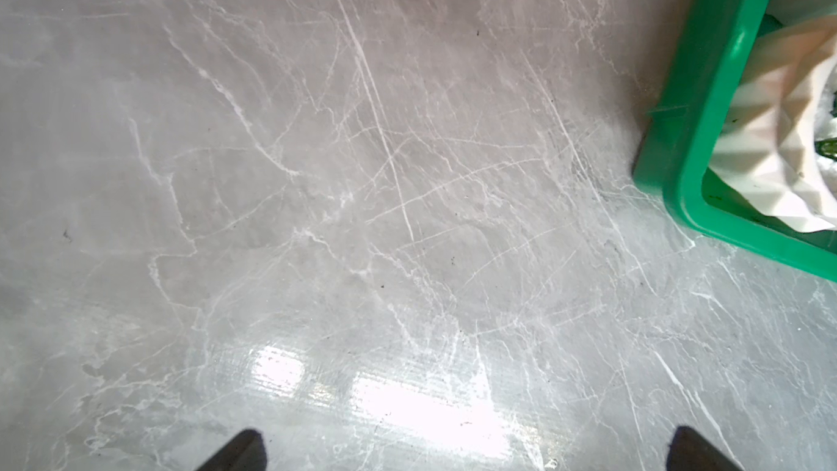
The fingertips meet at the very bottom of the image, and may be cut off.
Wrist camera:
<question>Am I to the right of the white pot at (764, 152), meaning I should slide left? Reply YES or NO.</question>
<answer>NO</answer>
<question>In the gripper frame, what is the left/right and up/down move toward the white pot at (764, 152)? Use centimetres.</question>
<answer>The alignment correction needed for the white pot at (764, 152) in the gripper frame is 12.5 centimetres to the right and 3.3 centimetres up.</answer>
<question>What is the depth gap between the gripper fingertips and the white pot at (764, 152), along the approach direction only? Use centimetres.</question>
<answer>Moving straight along its axis, the tool tip reaches the level of the white pot at (764, 152) after 10.5 centimetres.</answer>
